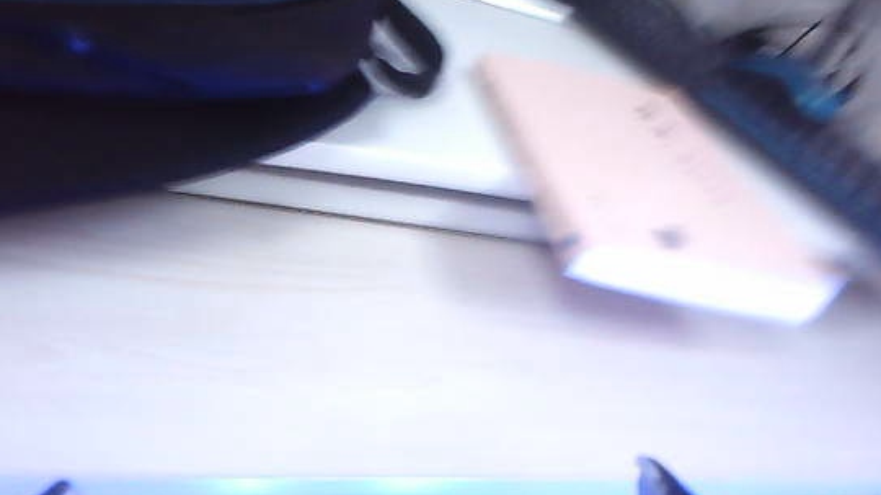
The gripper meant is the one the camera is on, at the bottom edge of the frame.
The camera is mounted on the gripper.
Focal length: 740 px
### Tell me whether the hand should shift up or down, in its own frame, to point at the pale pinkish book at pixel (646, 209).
Down.

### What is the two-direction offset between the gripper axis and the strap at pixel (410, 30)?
0.007 m left, 0.061 m down.

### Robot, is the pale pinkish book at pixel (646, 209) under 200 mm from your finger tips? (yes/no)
No.

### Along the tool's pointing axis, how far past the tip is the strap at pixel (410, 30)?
0.405 m.

